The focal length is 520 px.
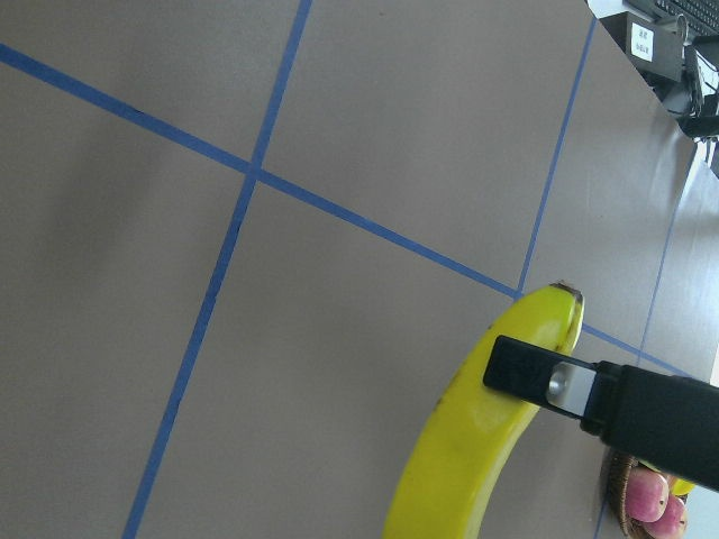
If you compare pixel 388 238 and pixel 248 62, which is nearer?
pixel 248 62

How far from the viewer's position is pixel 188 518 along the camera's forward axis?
0.412m

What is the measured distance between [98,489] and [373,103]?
0.384 metres

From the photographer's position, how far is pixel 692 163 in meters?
0.949

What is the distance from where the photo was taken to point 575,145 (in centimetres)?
70.1

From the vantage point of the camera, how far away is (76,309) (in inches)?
13.65

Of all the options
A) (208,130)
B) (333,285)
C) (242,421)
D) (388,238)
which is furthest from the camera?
(388,238)

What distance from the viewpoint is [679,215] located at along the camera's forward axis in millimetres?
935

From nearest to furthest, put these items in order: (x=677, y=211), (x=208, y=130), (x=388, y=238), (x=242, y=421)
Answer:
(x=208, y=130), (x=242, y=421), (x=388, y=238), (x=677, y=211)

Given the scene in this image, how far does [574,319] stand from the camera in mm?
201

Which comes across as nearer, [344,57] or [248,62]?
[248,62]

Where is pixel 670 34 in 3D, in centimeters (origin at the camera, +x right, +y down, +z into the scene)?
(55.6, -42.6, 92.8)

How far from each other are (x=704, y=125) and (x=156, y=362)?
1092 millimetres

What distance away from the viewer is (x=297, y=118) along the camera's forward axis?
43.4 cm

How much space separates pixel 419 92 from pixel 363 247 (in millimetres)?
166

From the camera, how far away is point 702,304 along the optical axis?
1.060 m

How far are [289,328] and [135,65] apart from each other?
0.232m

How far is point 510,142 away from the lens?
614 millimetres

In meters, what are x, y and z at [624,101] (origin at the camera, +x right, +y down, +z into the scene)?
(0.390, -0.251, 0.768)

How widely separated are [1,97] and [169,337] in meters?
0.186

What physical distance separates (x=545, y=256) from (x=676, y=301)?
0.462m

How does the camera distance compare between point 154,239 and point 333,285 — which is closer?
point 154,239

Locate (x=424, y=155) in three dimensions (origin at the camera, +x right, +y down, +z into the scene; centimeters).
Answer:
(6.6, -11.8, 53.0)
